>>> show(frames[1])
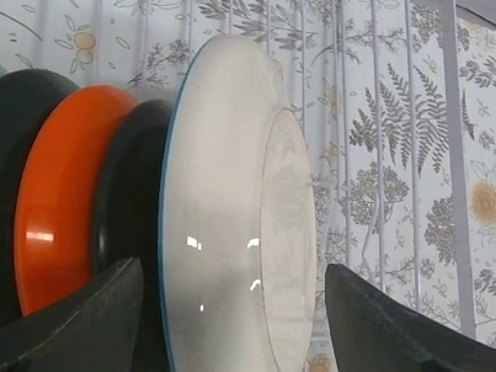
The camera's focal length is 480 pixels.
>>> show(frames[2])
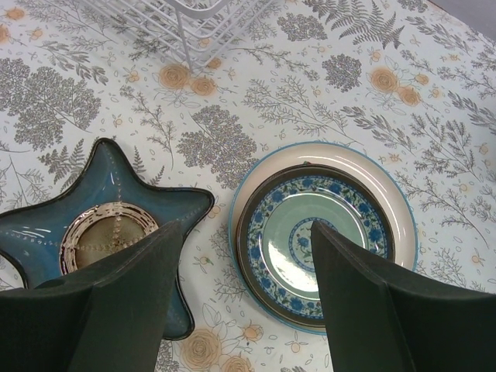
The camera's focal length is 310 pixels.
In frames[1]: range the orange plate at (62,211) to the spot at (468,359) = 146 mm.
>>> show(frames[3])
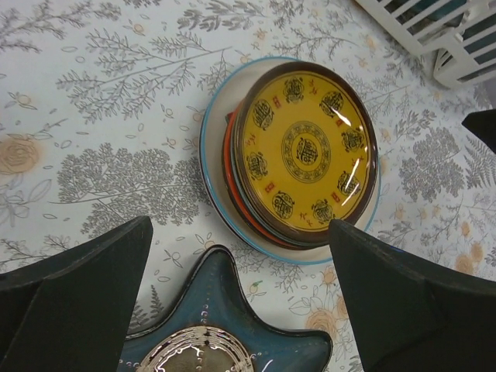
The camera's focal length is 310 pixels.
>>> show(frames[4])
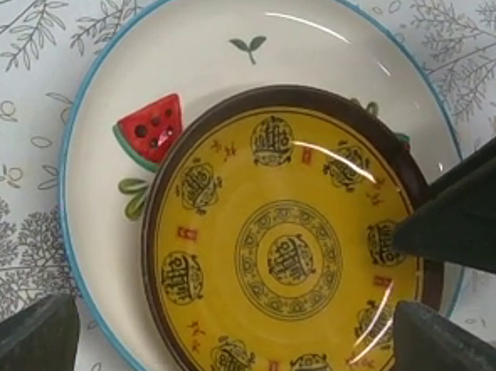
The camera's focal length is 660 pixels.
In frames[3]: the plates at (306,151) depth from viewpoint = 268 mm.
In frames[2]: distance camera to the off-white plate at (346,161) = 353 mm.
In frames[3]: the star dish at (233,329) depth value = 253 mm.
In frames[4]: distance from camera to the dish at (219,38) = 306 mm.
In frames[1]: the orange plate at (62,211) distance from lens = 177 mm.
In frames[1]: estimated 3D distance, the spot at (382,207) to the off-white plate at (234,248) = 265 mm.
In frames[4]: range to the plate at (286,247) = 301 mm.
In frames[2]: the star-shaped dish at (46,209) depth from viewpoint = 302 mm.
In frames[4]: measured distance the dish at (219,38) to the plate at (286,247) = 100 mm.
